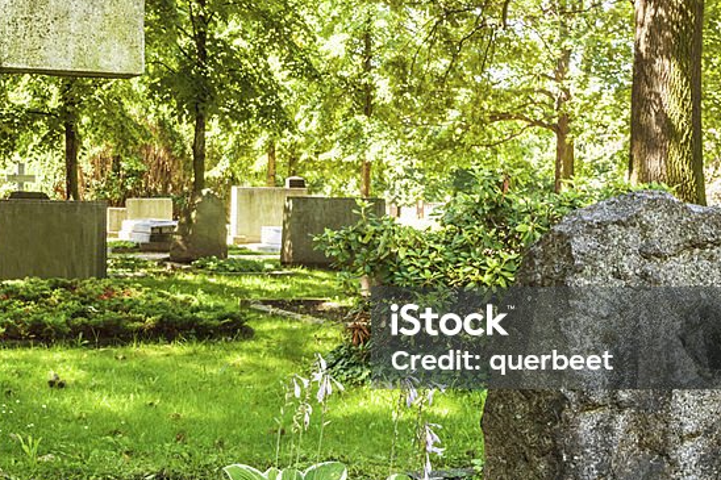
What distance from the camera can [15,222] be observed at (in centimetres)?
1514

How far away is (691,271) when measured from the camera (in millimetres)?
3652

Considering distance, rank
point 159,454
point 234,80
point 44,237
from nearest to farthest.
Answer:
point 159,454, point 44,237, point 234,80

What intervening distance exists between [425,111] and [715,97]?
8521 millimetres

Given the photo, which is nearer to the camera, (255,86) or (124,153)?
(255,86)

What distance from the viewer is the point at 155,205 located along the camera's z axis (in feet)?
127

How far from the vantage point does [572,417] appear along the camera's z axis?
11.6 feet

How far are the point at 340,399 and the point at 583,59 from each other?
16.8 metres

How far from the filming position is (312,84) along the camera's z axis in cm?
2576

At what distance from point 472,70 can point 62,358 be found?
1125 cm

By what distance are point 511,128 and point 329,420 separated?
74.3ft

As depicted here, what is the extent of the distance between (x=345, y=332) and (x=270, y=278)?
890cm

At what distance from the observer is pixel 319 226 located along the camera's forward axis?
2217 centimetres

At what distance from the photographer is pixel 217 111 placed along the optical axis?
2218 cm

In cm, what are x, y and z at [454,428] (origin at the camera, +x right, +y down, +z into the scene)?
(65, 131, 766)

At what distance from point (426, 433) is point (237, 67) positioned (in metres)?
18.9

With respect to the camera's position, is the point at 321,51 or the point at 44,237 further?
the point at 321,51

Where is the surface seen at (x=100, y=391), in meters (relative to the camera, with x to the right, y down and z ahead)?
(-2.05, 1.20, 8.31)

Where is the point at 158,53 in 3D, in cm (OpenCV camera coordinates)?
(-420, -389, 2178)

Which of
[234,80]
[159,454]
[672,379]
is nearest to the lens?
[672,379]

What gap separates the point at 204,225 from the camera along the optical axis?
22639 millimetres

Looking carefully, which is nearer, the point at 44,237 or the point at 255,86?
the point at 44,237

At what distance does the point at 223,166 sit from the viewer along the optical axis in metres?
39.1
